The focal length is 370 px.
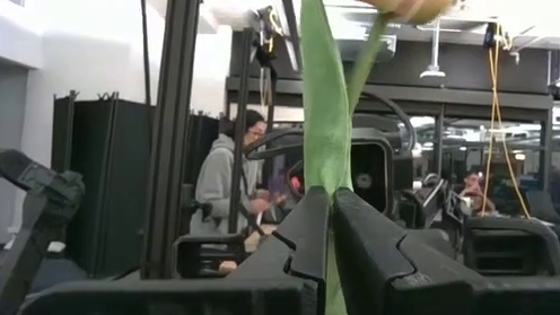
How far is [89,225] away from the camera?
10.192 feet

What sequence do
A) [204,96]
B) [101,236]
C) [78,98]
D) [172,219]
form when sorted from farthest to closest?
[204,96] > [78,98] > [101,236] > [172,219]

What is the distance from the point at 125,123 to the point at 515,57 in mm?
4626

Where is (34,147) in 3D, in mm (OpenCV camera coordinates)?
(-2476, -106, 3842)

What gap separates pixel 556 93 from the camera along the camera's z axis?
14.181ft

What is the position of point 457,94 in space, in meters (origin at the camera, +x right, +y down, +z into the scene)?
(2.296, -0.815, 4.562)

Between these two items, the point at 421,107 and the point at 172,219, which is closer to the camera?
the point at 172,219

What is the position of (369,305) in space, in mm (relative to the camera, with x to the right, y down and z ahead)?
(17, 27, 68)

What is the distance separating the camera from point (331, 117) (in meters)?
0.11

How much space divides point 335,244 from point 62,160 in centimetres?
401.3

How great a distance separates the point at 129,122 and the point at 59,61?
1207 millimetres

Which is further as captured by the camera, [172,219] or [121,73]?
[121,73]

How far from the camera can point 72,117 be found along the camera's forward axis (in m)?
3.57

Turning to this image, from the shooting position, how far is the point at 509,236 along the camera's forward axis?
0.19 metres

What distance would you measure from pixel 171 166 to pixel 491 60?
16.608ft

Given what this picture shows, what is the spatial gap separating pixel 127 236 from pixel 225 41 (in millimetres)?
2530

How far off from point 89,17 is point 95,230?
226.1 centimetres

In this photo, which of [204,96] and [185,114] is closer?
[185,114]

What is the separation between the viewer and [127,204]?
11.316 ft

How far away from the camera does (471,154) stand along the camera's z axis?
4.47 metres

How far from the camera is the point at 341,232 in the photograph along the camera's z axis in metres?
0.09

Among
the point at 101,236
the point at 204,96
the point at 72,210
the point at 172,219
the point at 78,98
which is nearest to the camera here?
the point at 172,219

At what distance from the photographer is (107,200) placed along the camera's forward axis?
3229 mm
